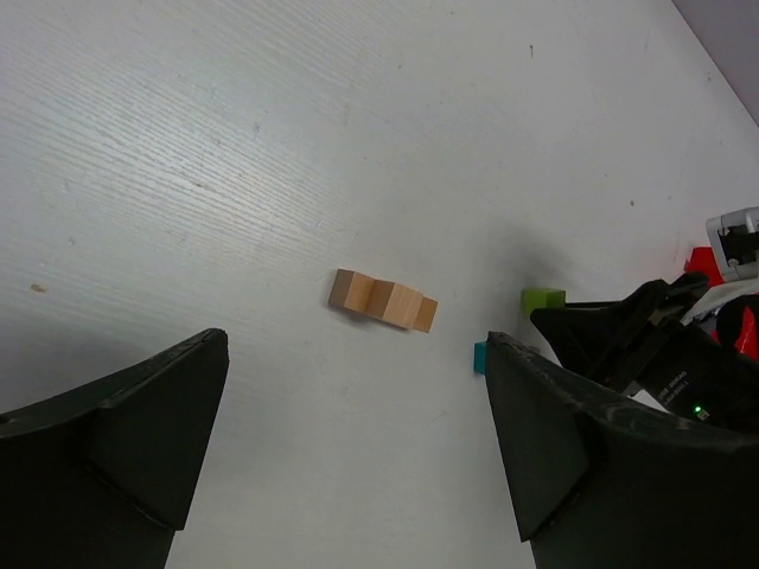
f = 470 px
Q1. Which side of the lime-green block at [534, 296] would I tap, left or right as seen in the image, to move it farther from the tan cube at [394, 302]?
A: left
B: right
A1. A

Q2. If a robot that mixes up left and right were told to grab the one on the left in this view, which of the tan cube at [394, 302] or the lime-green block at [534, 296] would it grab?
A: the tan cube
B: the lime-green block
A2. B

